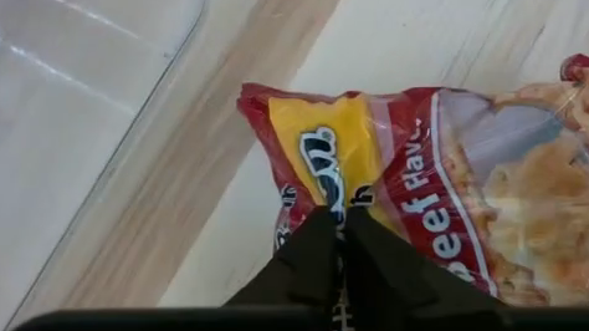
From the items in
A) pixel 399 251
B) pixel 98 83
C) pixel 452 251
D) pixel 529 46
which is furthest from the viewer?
pixel 98 83

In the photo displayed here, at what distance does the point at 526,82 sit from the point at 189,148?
0.460ft

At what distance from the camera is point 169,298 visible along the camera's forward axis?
17.6 centimetres

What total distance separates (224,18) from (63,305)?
14.6cm

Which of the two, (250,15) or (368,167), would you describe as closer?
(368,167)

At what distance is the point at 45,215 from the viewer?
182mm

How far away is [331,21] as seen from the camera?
16.5 cm

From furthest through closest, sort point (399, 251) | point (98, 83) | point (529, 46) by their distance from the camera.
point (98, 83) > point (529, 46) > point (399, 251)

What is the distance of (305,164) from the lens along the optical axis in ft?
0.355

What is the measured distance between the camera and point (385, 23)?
0.162 m

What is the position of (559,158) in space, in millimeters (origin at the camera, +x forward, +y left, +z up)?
(110, -74, 2)

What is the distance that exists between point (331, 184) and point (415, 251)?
0.107 ft

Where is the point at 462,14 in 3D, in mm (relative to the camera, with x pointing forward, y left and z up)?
(158, -68, 61)

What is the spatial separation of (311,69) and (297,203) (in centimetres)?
7.8

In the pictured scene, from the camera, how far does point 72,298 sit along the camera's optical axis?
0.595 ft

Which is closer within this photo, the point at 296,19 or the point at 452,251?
the point at 452,251

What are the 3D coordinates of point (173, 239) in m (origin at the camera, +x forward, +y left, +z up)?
(0.176, 0.052, -0.032)

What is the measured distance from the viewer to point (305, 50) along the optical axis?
0.548ft

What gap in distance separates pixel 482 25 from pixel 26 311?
233 millimetres

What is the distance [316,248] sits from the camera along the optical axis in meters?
0.080

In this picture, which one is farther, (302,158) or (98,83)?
(98,83)

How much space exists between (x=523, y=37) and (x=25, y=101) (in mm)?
215

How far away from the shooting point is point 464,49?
6.24 inches
